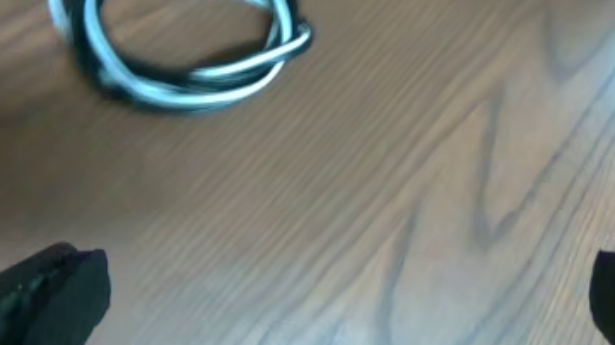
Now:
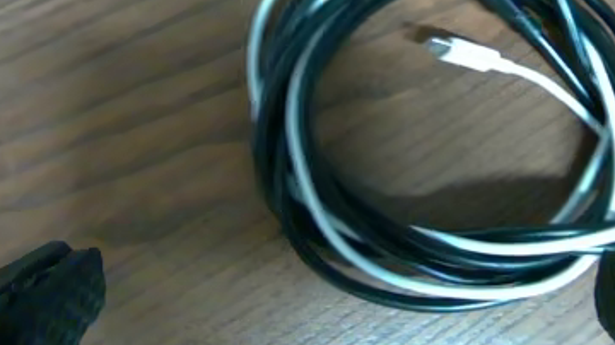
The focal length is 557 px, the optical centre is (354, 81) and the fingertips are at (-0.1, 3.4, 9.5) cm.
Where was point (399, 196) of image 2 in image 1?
[171, 66]
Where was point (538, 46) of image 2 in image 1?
out of view
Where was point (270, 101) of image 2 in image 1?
[76, 23]
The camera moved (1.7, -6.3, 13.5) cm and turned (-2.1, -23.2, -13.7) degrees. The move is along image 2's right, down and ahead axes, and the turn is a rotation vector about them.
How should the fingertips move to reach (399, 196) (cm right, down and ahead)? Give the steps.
Same point in image 1: (171, 66)
Lens distortion: small
Corrected for the turn = (171, 66) rotated by (2.1, 23.2, 13.7) degrees = (411, 32)
Shift in y = 32 − 196 = -164 px
Pixels from centre = 32 − 81 = -49 px
Depth = (focal length × move down − pixels from centre × move ahead) / shift = (557 × (-6.3) − (-49) × 13.5) / (-164) = (-3509.1 − (-661.5)) / (-164) = -2847.6 / (-164) = 17.4 cm
Right of the camera = (x − centre x) × depth / focal length = (399 − 354) × 17.4 / 557 = 1.4 cm
Down from the camera = (y − centre y) × depth / focal length = (196 − 81) × 17.4 / 557 = 3.6 cm
From the fingertips = (right, down, depth) − fingertips = (1.4, 3.6, 17.4) − (-0.1, 3.4, 9.5) = (1.5, 0.2, 7.9) cm
Between the fingers? no
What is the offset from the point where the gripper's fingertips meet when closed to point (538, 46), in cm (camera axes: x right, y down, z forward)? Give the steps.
Same point in image 1: out of view, so can't triangulate
Depth by eye ≈ 18.4 cm
Right of the camera = (x − centre x) × depth / focal length = (538 − 354) × 18.4 / 557 = 6.1 cm
Down from the camera = (y − centre y) × depth / focal length = (46 − 81) × 18.4 / 557 = -1.2 cm
From the fingertips = (right, down, depth) − fingertips = (6.1, -1.2, 18.4) − (-0.1, 3.4, 9.5) = (6.2, -4.6, 8.9) cm
Between the fingers? no
